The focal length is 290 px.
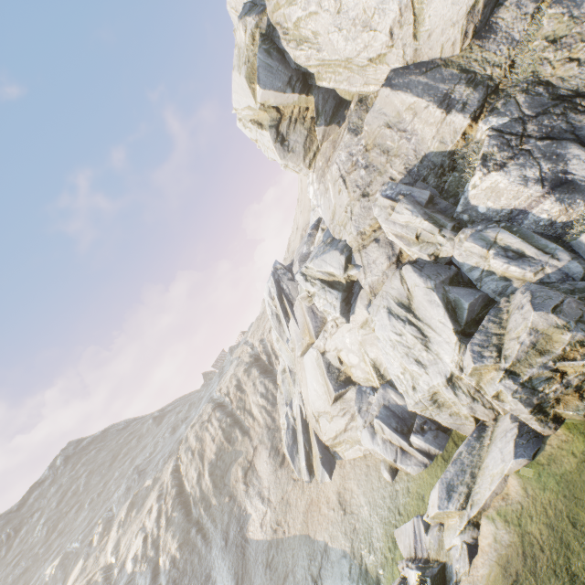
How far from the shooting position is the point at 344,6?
42.8 feet

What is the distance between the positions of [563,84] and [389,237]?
7434mm

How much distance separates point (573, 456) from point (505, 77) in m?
12.6

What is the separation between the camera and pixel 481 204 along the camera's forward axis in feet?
35.8

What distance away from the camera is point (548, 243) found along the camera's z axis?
9.08m

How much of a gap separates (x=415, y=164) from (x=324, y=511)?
63.4ft

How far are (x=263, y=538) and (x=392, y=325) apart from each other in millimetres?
18427

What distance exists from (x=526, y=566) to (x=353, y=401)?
10749 mm

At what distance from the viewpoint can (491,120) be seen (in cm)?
1070

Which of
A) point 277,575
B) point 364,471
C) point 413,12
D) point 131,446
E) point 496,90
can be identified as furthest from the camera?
point 131,446

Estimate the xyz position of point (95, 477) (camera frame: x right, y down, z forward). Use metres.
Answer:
(-48.70, 45.76, 72.31)

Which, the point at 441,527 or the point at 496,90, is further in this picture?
the point at 496,90

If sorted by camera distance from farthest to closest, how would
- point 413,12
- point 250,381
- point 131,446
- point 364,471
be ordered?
point 131,446 → point 250,381 → point 364,471 → point 413,12

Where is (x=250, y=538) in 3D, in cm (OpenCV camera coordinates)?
(-303, 1798, 2134)

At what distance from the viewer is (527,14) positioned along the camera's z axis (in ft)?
33.9

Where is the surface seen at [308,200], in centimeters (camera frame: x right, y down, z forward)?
(286, -1643, 5231)

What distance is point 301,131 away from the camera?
20312mm

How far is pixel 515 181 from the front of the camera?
985cm

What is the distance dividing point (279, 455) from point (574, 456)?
846 inches

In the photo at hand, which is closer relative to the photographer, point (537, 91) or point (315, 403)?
point (537, 91)

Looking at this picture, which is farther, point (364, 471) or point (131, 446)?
point (131, 446)

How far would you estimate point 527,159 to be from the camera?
968cm

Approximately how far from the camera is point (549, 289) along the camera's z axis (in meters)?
7.60
